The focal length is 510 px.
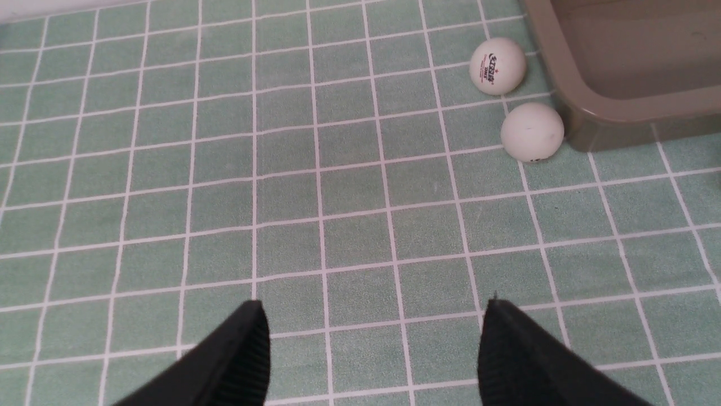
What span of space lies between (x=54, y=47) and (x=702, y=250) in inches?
20.78

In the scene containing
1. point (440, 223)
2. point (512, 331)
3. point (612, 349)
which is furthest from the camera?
point (440, 223)

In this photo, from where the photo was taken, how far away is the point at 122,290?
1.129 ft

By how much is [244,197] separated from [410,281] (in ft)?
0.439

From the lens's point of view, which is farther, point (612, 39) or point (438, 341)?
point (612, 39)

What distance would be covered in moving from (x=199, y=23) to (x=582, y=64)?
1.045 feet

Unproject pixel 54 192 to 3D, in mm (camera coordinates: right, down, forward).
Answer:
(-231, -13, 383)

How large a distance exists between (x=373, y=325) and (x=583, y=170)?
0.587 ft

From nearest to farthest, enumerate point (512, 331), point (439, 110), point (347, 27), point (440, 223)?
point (512, 331) < point (440, 223) < point (439, 110) < point (347, 27)

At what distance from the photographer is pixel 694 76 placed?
0.372m

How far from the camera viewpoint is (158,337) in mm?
328

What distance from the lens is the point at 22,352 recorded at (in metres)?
0.332

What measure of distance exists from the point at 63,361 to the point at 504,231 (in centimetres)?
29.8

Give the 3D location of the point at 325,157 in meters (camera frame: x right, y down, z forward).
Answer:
(-0.027, -0.039, 0.375)

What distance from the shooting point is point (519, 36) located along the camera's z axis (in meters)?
0.406

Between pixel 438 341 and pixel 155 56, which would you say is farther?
pixel 155 56

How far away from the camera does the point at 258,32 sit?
0.433 metres

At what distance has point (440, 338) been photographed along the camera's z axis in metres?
0.312

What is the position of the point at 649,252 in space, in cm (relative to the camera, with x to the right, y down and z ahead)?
(18.1, 2.7, 32.2)

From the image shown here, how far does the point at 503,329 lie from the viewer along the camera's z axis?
101 mm

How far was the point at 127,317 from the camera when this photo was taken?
1.100 ft

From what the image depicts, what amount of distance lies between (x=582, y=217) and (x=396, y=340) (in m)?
0.147
